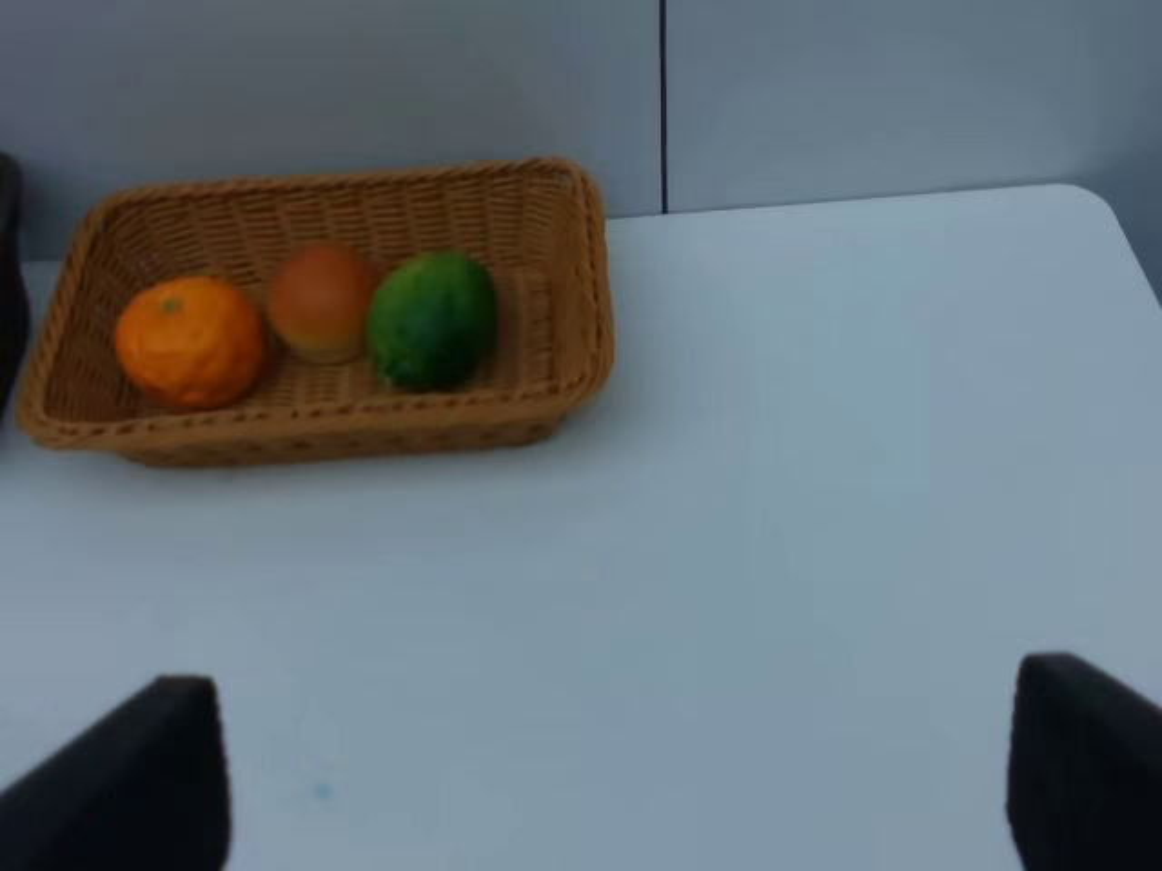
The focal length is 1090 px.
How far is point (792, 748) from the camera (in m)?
0.47
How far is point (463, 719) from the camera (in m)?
0.49
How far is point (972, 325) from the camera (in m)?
0.62
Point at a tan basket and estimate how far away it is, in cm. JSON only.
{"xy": [527, 216], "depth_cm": 64.9}
